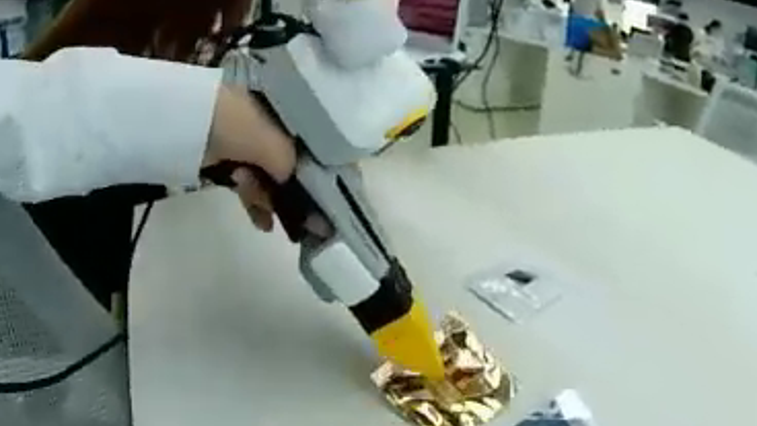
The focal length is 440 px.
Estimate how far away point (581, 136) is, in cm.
73.0
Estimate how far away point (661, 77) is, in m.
2.099
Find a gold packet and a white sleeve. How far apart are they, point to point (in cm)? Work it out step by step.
Gold packet: at (449, 408), depth ≈ 22.7 cm
White sleeve: at (124, 105), depth ≈ 17.0 cm
Gap across the image ≈ 22.4 cm
Depth gap = 22.7 - 17.0 = 5.7 cm
Total distance = sqrt(gap across the image^2 + depth gap^2) = sqrt(22.4^2 + 5.7^2) = 23.1 cm
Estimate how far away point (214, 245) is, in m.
0.379
